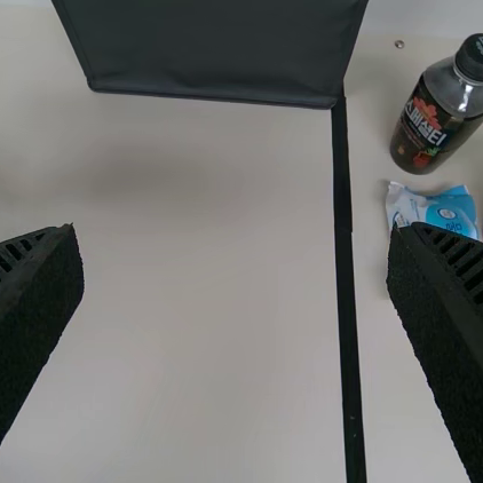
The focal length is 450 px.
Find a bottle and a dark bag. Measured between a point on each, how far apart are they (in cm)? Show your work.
Bottle: pixel (456, 94), depth ≈ 40.1 cm
Dark bag: pixel (212, 16), depth ≈ 42.6 cm
Gap in the image plane ≈ 23.6 cm
Depth gap = 42.6 − 40.1 = 2.5 cm
Distance = √(gap in the image plane² + depth gap²) = √(23.6² + 2.5²) = 23.7 cm
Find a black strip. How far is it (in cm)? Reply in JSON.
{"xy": [341, 171], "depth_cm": 50.4}
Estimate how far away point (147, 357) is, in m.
0.404
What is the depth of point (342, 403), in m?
0.401
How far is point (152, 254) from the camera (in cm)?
44.4
